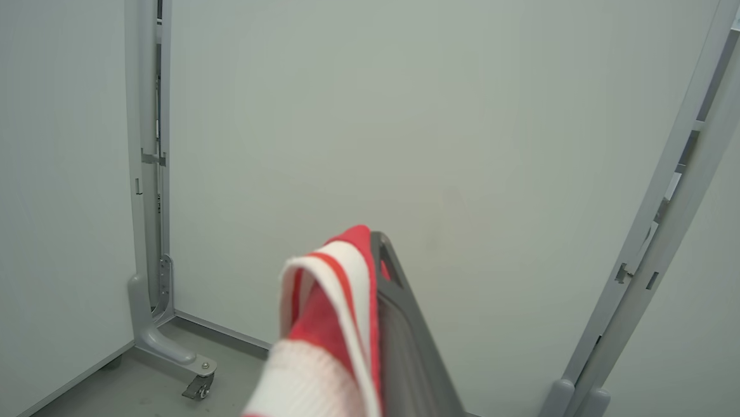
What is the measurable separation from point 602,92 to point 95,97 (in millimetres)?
836

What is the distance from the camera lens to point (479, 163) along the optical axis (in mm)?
567

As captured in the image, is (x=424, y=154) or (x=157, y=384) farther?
(x=157, y=384)

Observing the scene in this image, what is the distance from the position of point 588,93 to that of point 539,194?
17.6cm

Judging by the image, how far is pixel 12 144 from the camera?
39.6 centimetres

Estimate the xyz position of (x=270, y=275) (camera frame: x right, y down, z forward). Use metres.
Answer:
(-0.235, 0.159, 0.718)

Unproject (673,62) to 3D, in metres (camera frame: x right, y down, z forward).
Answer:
(0.464, -0.223, 0.471)

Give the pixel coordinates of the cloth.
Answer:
[331, 317]

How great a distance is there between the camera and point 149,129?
649 mm

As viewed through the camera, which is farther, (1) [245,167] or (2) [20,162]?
(1) [245,167]

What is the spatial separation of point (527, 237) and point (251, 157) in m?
0.575

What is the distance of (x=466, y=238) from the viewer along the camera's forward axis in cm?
60.4

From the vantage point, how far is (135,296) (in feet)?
2.116

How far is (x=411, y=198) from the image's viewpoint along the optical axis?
60.9 cm

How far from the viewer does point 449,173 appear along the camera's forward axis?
0.583 meters

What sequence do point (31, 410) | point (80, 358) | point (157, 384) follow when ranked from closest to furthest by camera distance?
1. point (31, 410)
2. point (80, 358)
3. point (157, 384)

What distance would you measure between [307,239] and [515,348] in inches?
19.07

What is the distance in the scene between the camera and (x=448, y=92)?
0.546m
